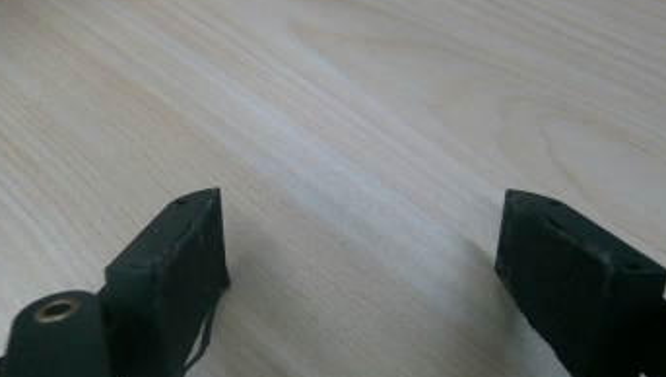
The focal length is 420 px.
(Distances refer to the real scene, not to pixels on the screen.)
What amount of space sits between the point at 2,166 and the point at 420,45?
137 millimetres

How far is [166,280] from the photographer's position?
6.2 cm

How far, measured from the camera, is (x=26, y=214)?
11.3 centimetres

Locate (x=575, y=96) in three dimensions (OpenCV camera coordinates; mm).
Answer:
(79, -30, 137)

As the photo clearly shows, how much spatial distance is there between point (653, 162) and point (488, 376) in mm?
83

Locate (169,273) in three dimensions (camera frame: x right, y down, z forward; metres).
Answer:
(-0.025, 0.013, 0.063)

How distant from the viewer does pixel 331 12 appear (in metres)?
0.156

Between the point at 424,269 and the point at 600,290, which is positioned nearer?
the point at 600,290

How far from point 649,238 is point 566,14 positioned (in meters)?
0.090

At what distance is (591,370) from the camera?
0.219 ft

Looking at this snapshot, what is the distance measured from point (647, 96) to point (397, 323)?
0.371 ft

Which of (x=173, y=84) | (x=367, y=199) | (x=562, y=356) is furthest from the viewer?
(x=173, y=84)

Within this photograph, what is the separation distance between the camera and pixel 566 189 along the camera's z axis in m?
0.120

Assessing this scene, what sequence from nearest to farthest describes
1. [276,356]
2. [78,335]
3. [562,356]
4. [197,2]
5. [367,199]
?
1. [78,335]
2. [562,356]
3. [276,356]
4. [367,199]
5. [197,2]

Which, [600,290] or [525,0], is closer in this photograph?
[600,290]

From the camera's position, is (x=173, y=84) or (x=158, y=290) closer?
(x=158, y=290)

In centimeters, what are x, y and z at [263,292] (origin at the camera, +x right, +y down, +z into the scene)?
(-1.7, 2.6, 10.3)

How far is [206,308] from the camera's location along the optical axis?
80 millimetres

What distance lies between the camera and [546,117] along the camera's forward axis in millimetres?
133

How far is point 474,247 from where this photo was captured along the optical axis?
0.362 feet

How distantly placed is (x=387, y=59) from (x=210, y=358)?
107 millimetres

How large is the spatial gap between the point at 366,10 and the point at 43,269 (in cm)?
13.3

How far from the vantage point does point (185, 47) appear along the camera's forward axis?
0.480 feet
